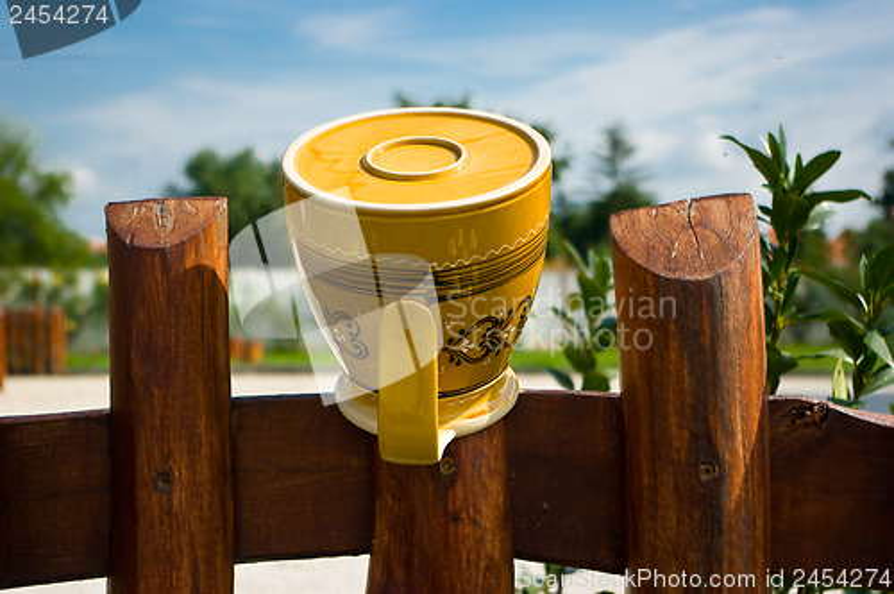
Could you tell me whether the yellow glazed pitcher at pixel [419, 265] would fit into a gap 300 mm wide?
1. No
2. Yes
2. Yes
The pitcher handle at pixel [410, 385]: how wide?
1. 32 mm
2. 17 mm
1. 32 mm
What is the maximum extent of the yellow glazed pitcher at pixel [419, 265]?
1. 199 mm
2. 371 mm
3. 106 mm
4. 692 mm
1. 199 mm
